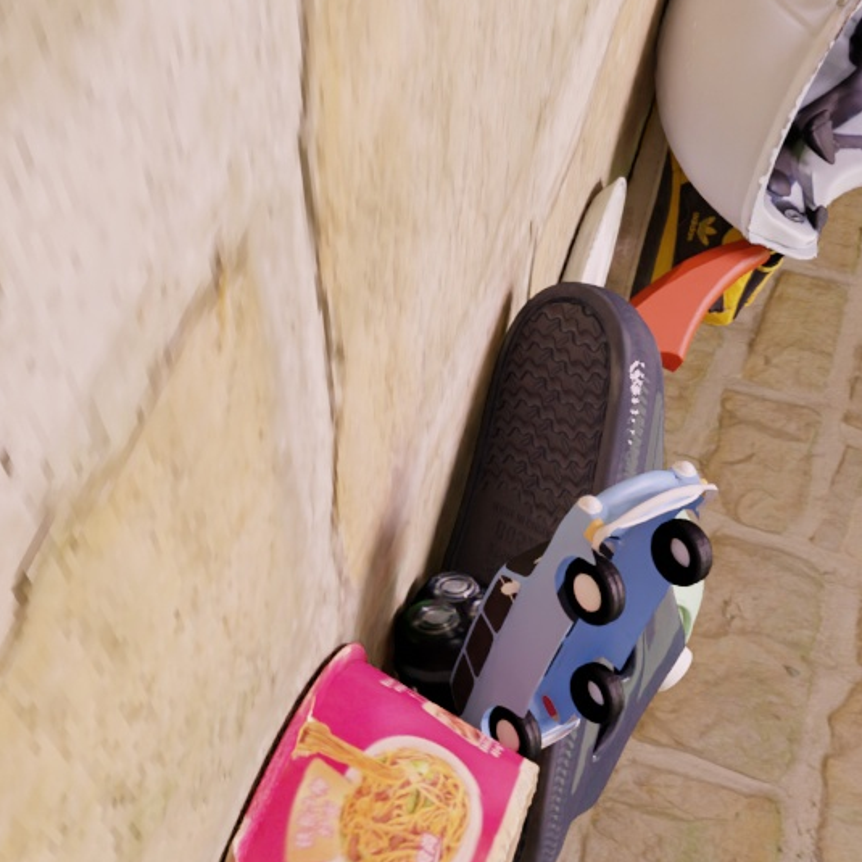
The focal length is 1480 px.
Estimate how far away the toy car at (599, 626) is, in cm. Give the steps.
Opposite edges: (660, 469), (530, 754)
True span: about 11.3 cm
Apparent span = sqrt((660 - 530)^2 + (754 - 469)^2) = 313 px
Depth = focal length * true span / apparent span = 1480 * 11.3 / 313 = 53.4 cm
